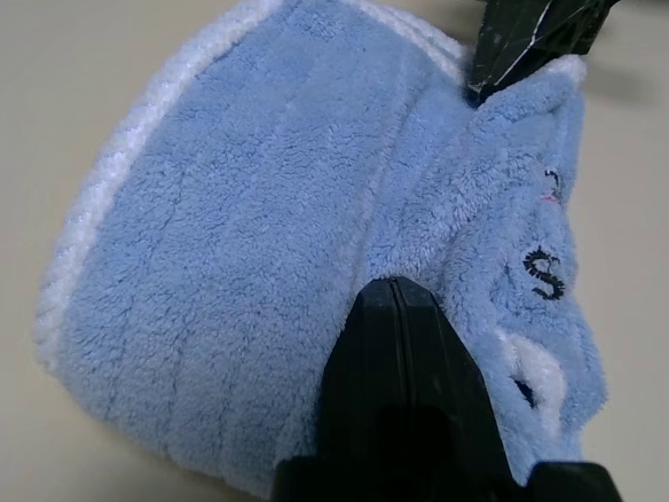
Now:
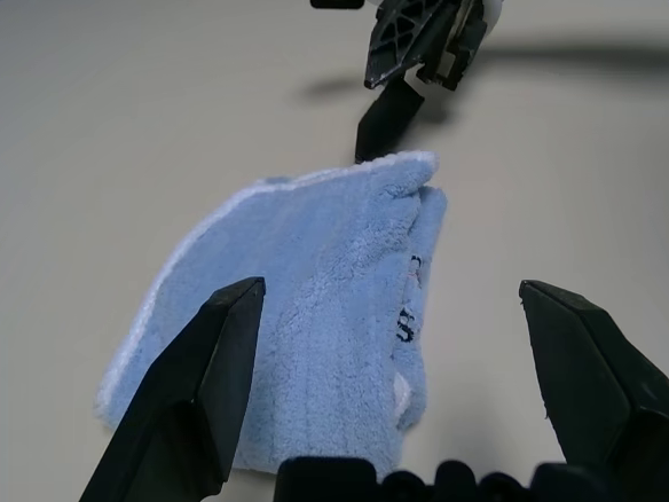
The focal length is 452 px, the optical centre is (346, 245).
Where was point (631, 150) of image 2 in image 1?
out of view
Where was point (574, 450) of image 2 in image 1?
on the gripper
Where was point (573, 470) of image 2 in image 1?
on the gripper
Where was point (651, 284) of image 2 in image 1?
out of view
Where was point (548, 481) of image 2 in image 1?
on the gripper
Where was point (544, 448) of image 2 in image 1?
out of view
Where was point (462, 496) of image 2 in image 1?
on the gripper
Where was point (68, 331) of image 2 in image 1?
[32, 249]
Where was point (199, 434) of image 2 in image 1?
on the gripper
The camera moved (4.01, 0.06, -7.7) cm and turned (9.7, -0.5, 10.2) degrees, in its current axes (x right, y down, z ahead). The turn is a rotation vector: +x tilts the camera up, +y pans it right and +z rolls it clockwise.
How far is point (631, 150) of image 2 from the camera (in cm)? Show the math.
Match in image 1: out of view, so can't triangulate
Depth by eye ≈ 25.7 cm
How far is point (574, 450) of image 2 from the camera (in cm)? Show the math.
Match in image 1: it moves with the camera, so can't triangulate
Depth by eye ≈ 8.4 cm
